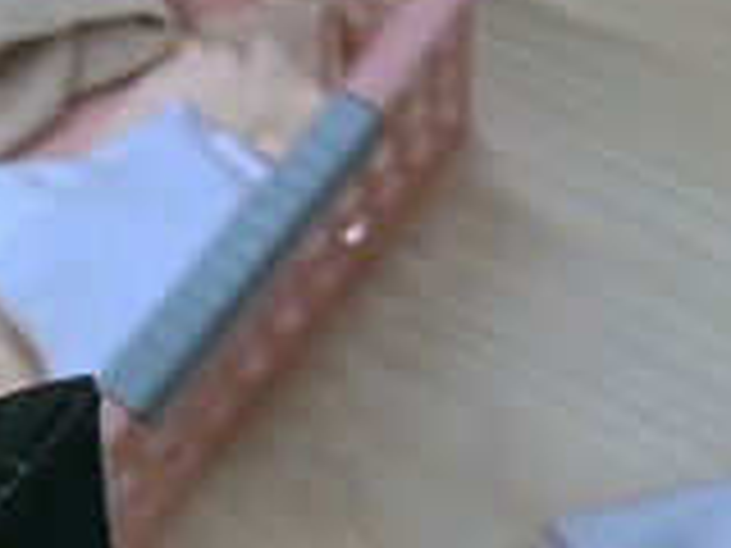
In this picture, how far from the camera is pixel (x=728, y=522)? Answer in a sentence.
It's about 22.8 centimeters away.

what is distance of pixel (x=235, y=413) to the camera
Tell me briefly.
Estimated at 26.0 centimeters.

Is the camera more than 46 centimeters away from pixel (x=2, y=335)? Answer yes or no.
No

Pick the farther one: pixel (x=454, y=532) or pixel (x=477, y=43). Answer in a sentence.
That would be pixel (x=477, y=43).

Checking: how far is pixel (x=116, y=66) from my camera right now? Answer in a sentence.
It's roughly 31.8 centimeters from the lens.

